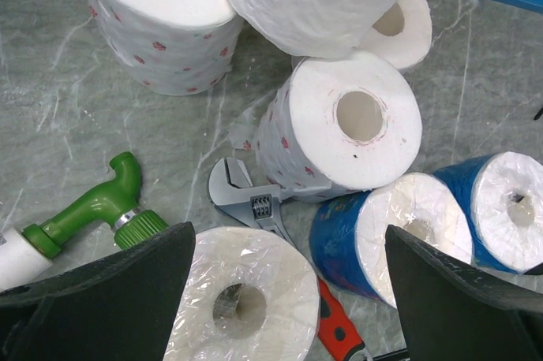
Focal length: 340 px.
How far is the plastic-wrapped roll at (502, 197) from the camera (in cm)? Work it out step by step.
Actual size ≈ 11.1 cm
Opposite edges: (483, 156), (535, 265)
Apparent size = √((535 - 483)² + (265 - 156)²) = 121 px
Depth = focal length · actual size / apparent size = 340 · 11.1 / 121 = 31.2 cm
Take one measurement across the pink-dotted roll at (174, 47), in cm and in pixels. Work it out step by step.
Actual size ≈ 10.1 cm
Opposite edges: (111, 47), (234, 47)
Apparent size = 234 - 111 = 123 px
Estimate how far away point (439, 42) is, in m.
0.445
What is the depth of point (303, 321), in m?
0.230
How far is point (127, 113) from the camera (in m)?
0.306
